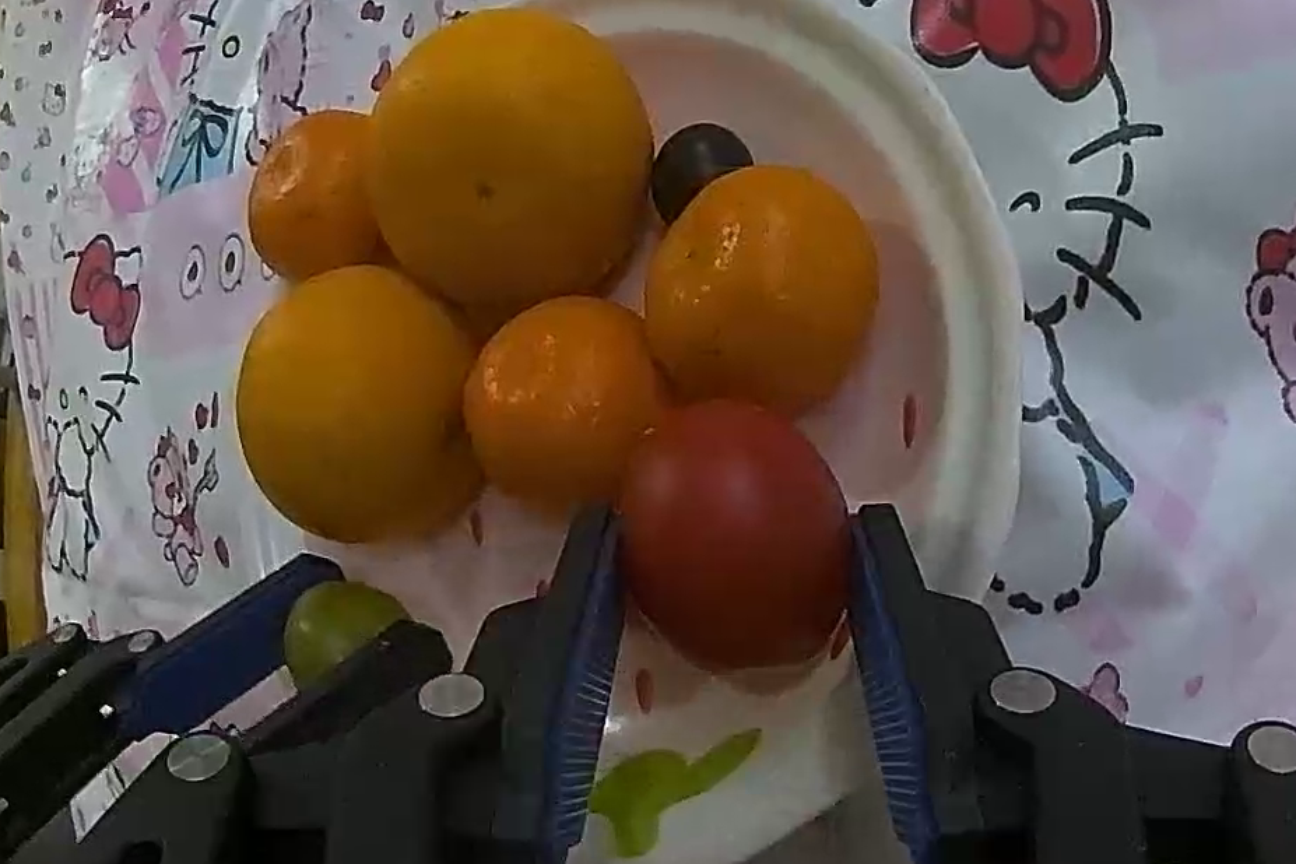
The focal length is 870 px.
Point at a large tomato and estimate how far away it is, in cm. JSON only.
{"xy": [733, 533], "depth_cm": 11.0}
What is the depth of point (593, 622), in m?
0.095
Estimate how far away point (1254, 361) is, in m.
0.127
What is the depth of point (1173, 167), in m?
0.128
